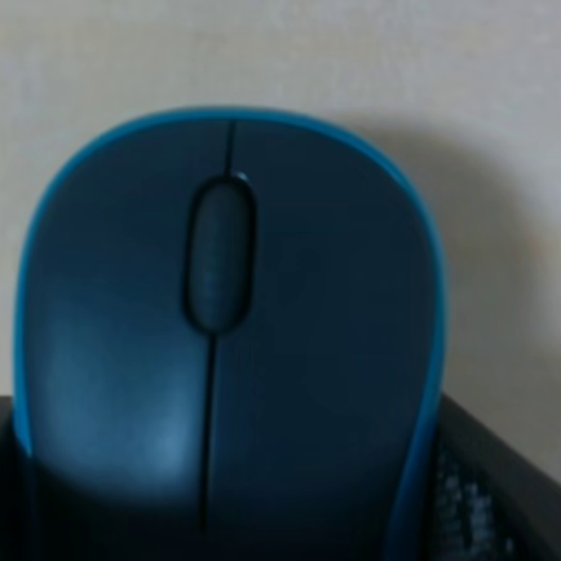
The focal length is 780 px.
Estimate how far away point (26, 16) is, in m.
0.163
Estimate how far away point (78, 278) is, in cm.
10.5
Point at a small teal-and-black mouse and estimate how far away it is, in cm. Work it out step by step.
Location: (228, 330)
Opposite edges: (16, 333), (444, 335)
Apparent size = sqrt((444 - 16)^2 + (335 - 333)^2) = 428 px
True size: about 5.8 cm
Distance from the camera = focal length * true size / apparent size = 780 * 5.8 / 428 = 10.6 cm
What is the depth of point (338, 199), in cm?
10.7
